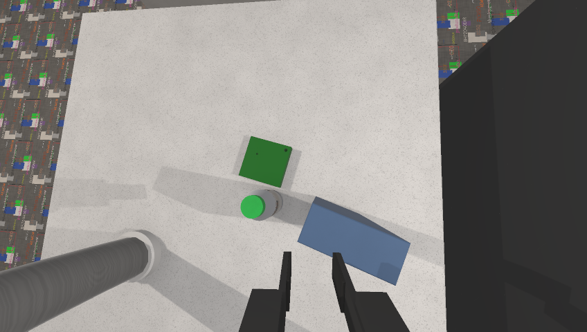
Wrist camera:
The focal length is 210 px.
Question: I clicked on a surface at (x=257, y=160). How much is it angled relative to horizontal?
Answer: 0°.

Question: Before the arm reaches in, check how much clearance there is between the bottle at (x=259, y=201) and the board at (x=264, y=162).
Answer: 0.007 m.

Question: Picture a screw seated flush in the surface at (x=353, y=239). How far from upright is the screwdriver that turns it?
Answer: 0°.

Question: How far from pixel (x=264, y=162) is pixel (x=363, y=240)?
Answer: 0.248 m.

